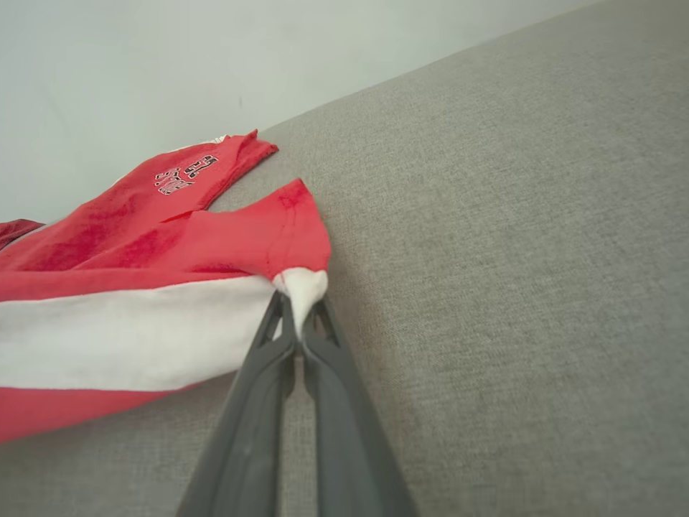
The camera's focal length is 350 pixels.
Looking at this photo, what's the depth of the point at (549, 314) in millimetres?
About 136 mm.
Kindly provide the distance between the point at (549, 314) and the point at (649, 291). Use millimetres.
About 34 mm.
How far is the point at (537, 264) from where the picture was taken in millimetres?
About 151 mm.
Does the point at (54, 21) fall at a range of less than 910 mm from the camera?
Yes.
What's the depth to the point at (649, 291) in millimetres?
About 131 mm.
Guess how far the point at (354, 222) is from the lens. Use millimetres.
About 204 mm.
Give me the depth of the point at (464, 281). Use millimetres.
About 155 mm.
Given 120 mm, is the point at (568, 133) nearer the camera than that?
No.
